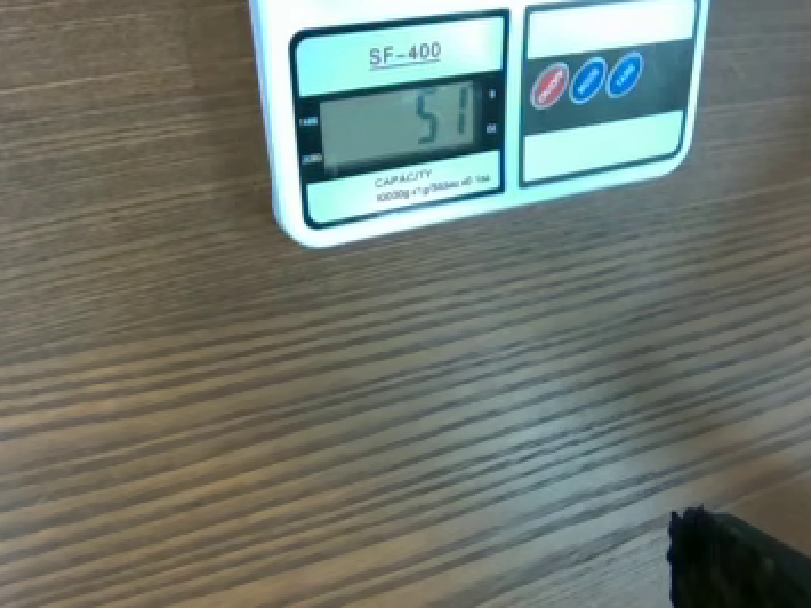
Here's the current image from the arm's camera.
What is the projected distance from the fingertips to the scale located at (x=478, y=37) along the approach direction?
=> About 15.2 centimeters
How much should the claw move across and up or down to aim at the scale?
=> Right by 3.9 centimeters / up by 4.1 centimeters
